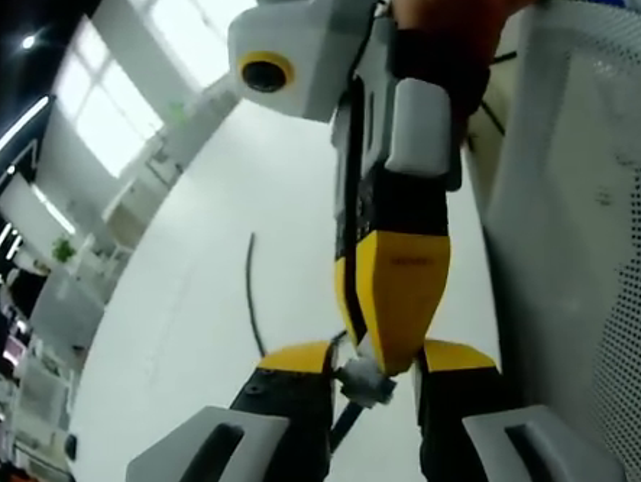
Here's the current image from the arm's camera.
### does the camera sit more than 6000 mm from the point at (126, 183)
No

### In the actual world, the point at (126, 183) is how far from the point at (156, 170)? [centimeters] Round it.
42 cm

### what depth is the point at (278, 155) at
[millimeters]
755 mm

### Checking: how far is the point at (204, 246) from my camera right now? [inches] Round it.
27 in

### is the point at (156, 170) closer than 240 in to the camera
Yes

